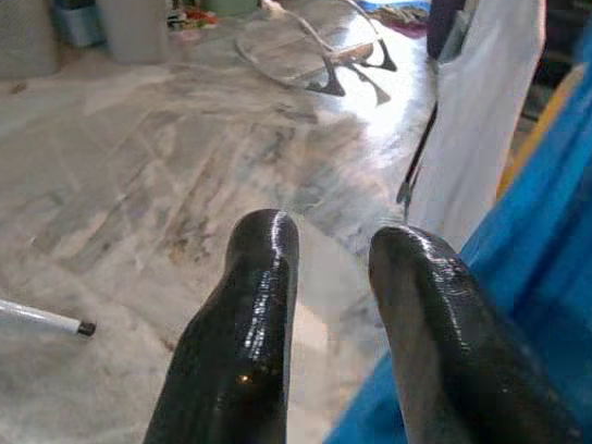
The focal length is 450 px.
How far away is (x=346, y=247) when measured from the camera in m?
1.16

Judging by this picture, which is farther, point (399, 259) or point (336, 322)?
point (336, 322)

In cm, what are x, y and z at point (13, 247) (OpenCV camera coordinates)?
(-67.8, 6.1, 109.0)

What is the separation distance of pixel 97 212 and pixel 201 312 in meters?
1.23

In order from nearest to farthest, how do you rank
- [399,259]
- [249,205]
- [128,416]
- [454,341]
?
[454,341], [399,259], [128,416], [249,205]

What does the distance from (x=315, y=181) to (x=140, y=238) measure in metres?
0.53

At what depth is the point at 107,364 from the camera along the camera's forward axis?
89.2cm

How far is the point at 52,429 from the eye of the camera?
2.650ft

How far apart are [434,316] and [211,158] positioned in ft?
4.52

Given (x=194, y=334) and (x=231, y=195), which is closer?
(x=194, y=334)

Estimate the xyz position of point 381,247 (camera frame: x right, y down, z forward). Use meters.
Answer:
(0.018, 0.005, 0.094)

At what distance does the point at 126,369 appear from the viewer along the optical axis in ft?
2.90

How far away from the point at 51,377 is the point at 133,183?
1.918ft

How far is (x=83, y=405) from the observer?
2.745 feet

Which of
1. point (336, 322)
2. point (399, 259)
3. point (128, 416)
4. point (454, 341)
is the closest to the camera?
point (454, 341)

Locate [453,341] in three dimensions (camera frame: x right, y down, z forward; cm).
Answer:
(2.2, 1.7, 6.2)

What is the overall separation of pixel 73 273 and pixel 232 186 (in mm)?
476

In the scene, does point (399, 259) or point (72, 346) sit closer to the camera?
point (399, 259)

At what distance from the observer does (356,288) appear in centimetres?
105.7

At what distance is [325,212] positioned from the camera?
4.100ft

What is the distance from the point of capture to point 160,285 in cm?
103.0

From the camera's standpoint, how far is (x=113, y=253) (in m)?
1.09

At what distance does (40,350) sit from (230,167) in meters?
0.70
